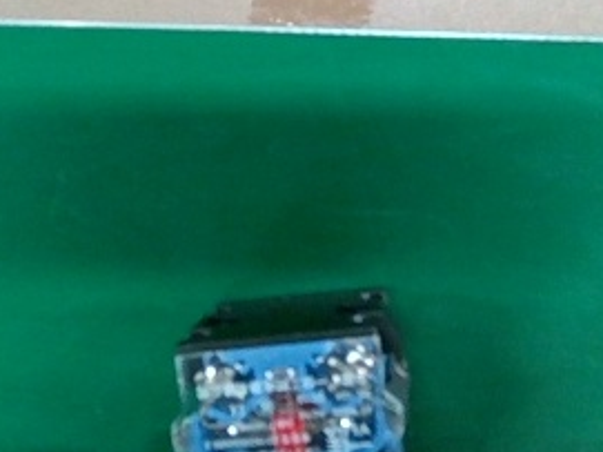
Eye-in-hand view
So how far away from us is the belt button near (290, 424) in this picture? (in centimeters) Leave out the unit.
13.3

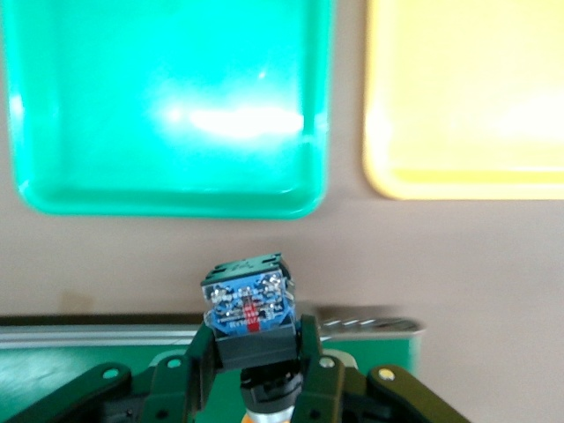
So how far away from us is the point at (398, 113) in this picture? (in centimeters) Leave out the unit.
30.9

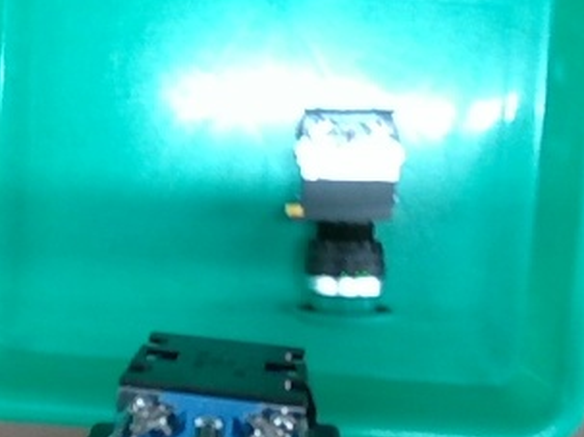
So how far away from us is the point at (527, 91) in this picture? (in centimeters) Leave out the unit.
28.6

